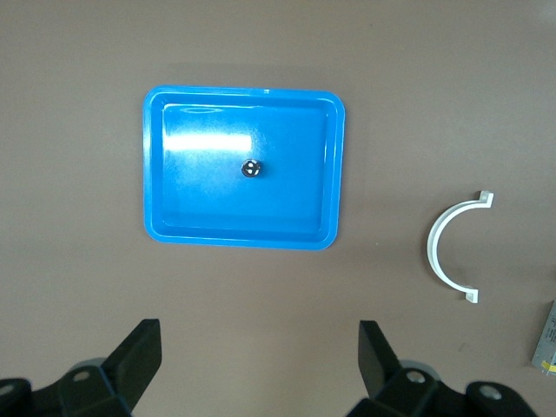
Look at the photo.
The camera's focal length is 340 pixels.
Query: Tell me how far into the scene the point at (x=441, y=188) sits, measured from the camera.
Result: 58.8 cm, roughly.
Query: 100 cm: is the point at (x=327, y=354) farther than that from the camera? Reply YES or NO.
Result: NO
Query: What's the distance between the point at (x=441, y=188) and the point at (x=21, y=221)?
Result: I get 76.4 cm.
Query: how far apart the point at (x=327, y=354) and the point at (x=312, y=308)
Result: Straight line: 9.6 cm.
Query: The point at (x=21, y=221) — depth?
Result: That's 61.6 cm.
